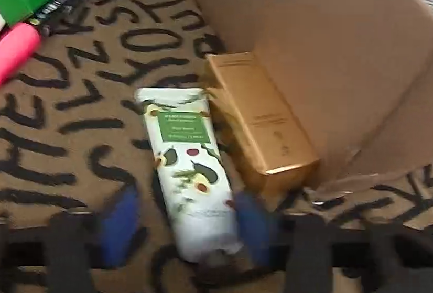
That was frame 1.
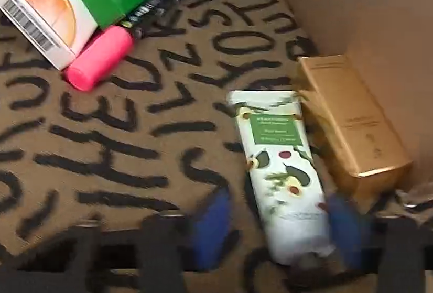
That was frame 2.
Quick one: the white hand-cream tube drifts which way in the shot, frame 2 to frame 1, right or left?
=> left
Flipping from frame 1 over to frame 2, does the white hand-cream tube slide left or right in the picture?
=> right
